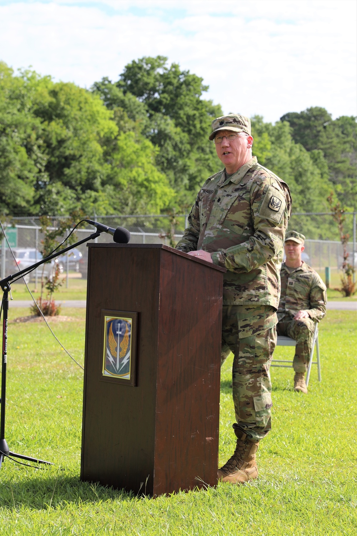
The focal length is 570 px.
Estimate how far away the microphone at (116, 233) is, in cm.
315.6
